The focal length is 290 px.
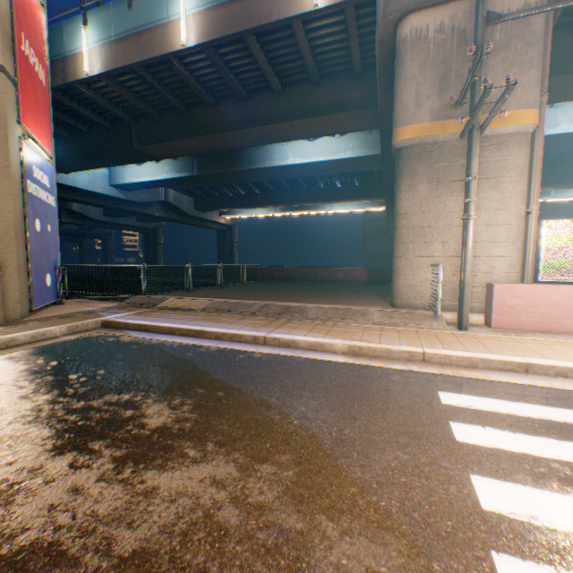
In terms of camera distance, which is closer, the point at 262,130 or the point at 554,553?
the point at 554,553

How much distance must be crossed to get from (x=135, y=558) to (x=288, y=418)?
167 cm

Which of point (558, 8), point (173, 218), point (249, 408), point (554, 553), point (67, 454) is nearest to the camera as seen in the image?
point (554, 553)

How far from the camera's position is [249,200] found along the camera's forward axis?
32062 millimetres

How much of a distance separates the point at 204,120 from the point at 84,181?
1371 centimetres

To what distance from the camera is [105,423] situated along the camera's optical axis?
2.91 meters

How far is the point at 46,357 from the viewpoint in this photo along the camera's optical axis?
488 centimetres

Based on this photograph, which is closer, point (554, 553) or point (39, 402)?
point (554, 553)

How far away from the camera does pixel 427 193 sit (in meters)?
7.69

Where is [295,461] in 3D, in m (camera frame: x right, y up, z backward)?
(0.08, -1.44, -2.36)

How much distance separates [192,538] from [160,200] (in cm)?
3205

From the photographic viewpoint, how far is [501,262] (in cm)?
725

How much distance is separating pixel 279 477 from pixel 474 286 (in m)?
7.41

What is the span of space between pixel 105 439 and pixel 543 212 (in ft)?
179

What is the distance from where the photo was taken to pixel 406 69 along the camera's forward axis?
7613 millimetres

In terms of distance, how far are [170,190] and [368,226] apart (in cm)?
3143

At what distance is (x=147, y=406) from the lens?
10.6ft

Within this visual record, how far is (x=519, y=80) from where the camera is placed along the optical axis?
6.81 metres

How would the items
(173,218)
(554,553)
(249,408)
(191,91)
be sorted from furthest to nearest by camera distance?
(173,218)
(191,91)
(249,408)
(554,553)

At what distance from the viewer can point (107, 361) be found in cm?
472

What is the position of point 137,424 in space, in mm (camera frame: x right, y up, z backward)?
(-1499, -1391, -2881)

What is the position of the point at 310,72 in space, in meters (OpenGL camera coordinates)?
(0.96, 8.69, -11.61)
